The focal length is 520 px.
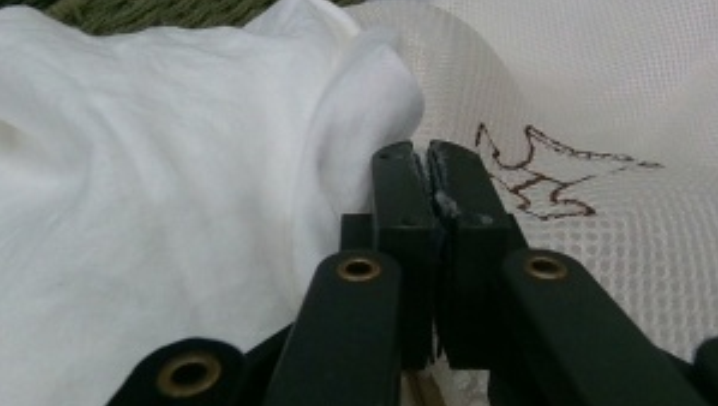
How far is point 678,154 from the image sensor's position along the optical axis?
254 millimetres

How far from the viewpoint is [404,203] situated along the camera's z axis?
3.40 inches

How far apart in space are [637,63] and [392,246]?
275mm

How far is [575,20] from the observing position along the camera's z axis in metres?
0.316

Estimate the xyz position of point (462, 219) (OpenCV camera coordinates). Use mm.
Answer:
(16, 2, 80)

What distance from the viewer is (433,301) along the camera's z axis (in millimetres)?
83

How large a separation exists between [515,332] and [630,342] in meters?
0.014

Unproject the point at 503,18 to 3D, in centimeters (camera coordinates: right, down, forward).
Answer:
(9.7, -12.4, 33.8)

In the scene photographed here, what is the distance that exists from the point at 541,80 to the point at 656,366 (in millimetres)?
273

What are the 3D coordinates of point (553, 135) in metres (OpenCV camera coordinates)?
(0.104, -0.036, 0.271)

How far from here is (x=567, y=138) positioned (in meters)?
0.270

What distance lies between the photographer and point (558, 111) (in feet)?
0.931

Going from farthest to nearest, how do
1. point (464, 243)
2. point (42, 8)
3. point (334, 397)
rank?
point (42, 8), point (464, 243), point (334, 397)

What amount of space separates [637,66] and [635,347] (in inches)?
11.06

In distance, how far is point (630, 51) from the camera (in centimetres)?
29.3

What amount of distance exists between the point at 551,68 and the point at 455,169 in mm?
241

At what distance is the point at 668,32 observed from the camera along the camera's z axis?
291 millimetres

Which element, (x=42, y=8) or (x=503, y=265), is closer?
(x=503, y=265)

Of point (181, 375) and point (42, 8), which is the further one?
point (42, 8)

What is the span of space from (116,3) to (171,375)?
0.866 feet

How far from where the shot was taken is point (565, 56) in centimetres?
30.6

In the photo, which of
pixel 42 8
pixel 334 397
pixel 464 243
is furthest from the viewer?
pixel 42 8
